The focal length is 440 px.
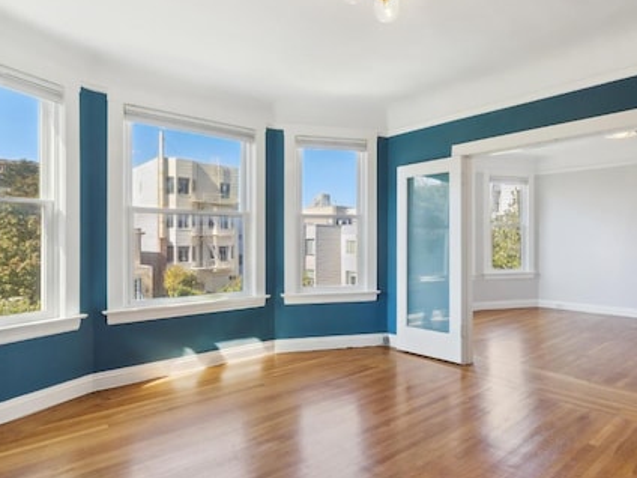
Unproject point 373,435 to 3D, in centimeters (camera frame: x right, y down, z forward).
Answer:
(36, 127, 278)

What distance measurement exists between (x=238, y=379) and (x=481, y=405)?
2.12m

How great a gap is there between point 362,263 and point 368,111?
173 cm

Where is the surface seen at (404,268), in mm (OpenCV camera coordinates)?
(991, 333, 4882)

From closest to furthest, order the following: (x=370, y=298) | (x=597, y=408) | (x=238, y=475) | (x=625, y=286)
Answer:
(x=238, y=475) → (x=597, y=408) → (x=370, y=298) → (x=625, y=286)

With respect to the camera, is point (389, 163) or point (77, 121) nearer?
point (77, 121)

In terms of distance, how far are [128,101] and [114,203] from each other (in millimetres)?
895

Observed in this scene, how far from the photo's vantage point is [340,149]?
16.7ft

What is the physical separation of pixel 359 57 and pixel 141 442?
128 inches

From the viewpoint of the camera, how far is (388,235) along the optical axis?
5.15 metres

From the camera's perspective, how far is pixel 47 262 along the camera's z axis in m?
3.59

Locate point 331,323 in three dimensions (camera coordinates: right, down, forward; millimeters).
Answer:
(166, 979, 5032)

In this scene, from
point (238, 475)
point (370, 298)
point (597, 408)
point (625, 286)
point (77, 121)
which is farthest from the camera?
point (625, 286)

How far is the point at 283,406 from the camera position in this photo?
3320 millimetres

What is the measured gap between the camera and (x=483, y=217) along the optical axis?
766 centimetres

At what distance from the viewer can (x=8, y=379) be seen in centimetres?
325

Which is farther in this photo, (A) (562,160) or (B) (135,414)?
(A) (562,160)

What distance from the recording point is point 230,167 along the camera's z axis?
4.71 metres

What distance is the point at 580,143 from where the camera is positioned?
696 centimetres

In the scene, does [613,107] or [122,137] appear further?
[122,137]

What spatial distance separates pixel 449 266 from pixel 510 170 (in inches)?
163

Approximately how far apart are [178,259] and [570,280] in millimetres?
6524

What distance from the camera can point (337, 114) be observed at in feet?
16.3
